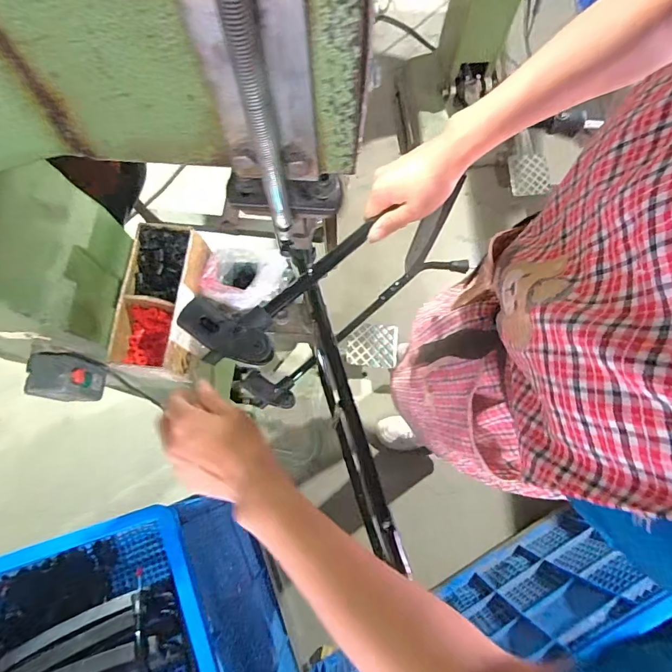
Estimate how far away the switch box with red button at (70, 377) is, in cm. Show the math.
Endpoints: (26, 371), (106, 382)
Real span ≈ 10.6 cm
Span in the image = sqrt((106 - 26)^2 + (382 - 371)^2) = 81 px
Focal length ≈ 410 px
Distance from the camera = focal length * real span / span in the image = 410 * 10.6 / 81 = 53.7 cm
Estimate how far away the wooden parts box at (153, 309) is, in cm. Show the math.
Endpoints: (180, 226), (150, 375)
Real span ≈ 20.1 cm
Span in the image = sqrt((180 - 150)^2 + (375 - 226)^2) = 152 px
Distance from the camera = focal length * real span / span in the image = 410 * 20.1 / 152 = 54.2 cm
